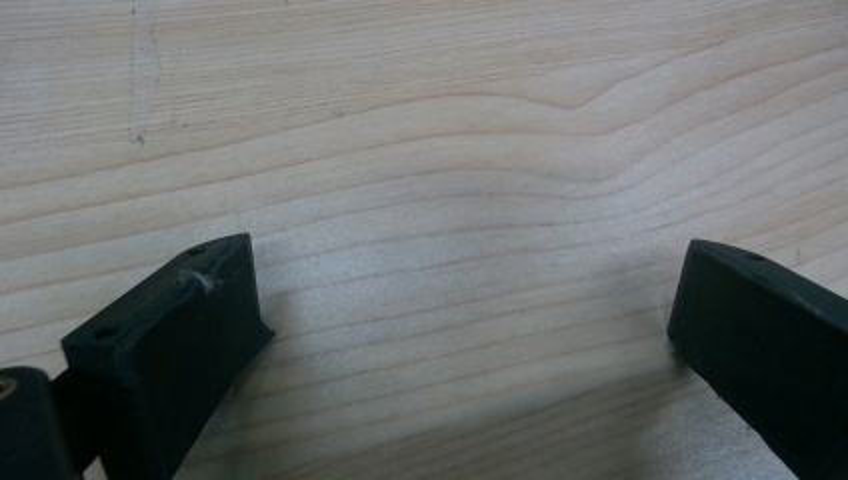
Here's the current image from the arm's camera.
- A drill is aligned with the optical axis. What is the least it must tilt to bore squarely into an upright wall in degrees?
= 65
